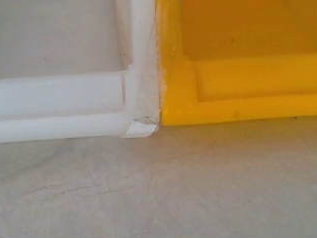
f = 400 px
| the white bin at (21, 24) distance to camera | 29 cm |
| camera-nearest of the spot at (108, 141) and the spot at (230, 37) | The spot at (108, 141) |
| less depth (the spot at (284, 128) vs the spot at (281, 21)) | The spot at (284, 128) |
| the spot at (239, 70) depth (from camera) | 19 cm |
